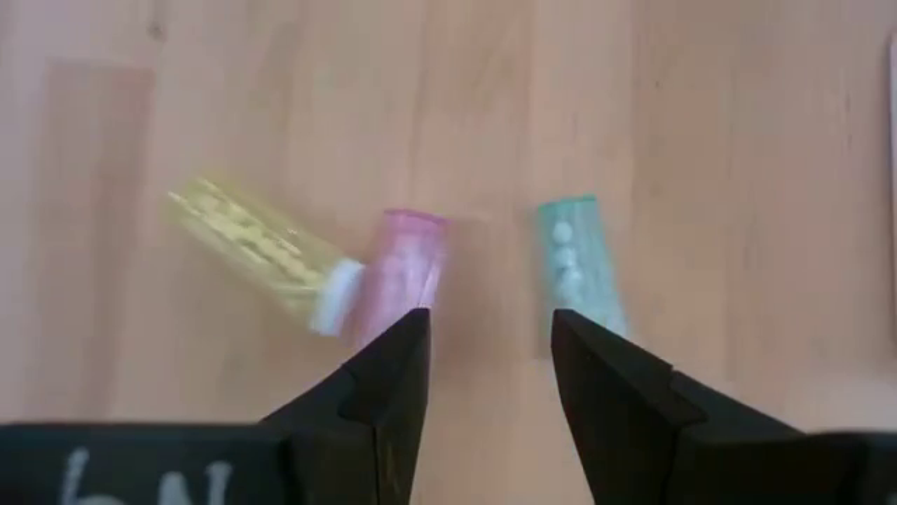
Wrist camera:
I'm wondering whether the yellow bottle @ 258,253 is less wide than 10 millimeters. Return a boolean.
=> false
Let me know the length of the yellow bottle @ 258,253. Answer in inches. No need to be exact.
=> 3 inches
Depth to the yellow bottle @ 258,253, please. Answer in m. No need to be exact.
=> 0.16 meters
